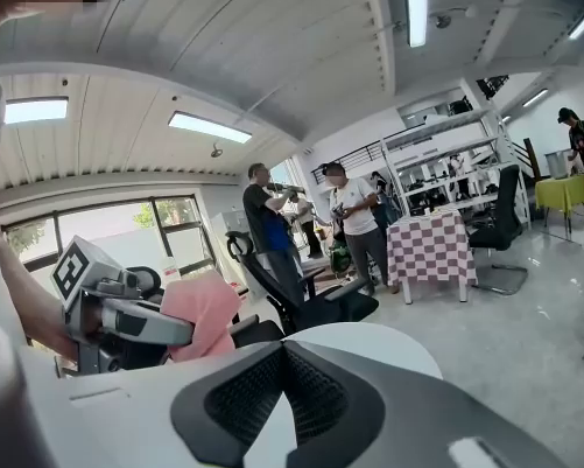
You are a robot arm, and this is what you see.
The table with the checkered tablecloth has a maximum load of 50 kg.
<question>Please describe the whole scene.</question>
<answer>A wide-angle view shows a large white room with ceiling lights, windows on the left and a glossy pale floor. Two people stand near the centre among black office chairs, with a checkered tablecloth on a table beside them and metal shelving behind. In the foreground, a hand-held device bearing a black-and-white marker is next to a pink cloth.</answer>
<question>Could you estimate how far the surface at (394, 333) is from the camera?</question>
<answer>0.36 metres.</answer>
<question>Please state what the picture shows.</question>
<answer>The picture shows a bright indoor workspace with several people, office chairs, tables and shelving, seen past gripper equipment and a pink cloth in the foreground.</answer>
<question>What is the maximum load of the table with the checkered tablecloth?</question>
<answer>The maximum load of the table is 50 kg.</answer>
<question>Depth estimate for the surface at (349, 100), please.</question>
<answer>2.71 metres.</answer>
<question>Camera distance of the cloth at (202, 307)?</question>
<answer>0.16 metres.</answer>
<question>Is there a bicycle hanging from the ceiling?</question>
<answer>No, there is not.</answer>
